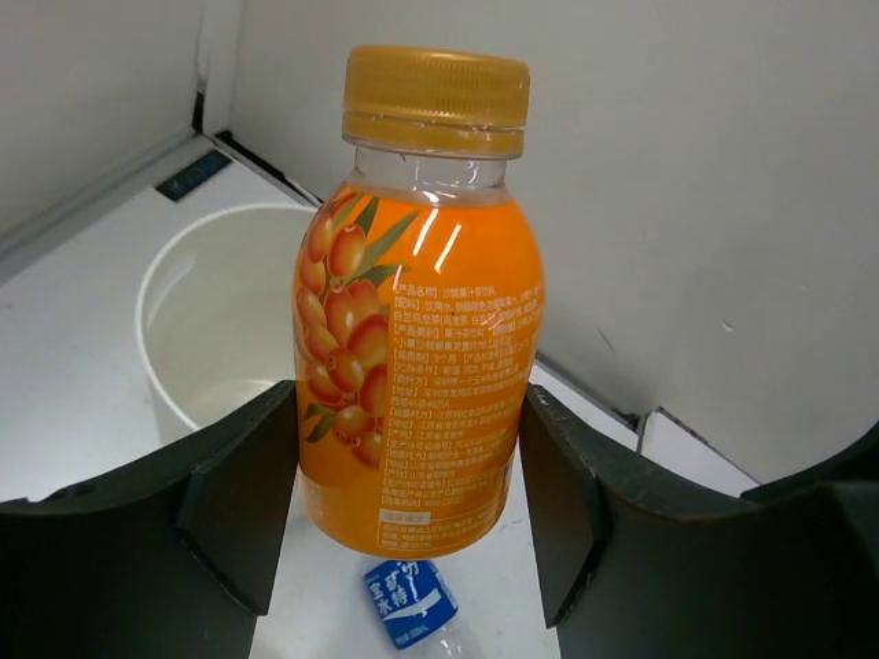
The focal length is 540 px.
Prompt: how big is the orange bottle near (419,275) lengthwise
Report lengths in centimeters.
Response: Probably 11.0 centimeters.

Prompt: Looking at the picture, what's the actual width of the orange bottle near (419,275)? Report lengths in centimeters.
Response: About 5.6 centimeters across.

Prompt: Find the depth of the orange bottle near (419,275). Report lengths in centimeters.
Response: Its depth is about 10.6 centimeters.

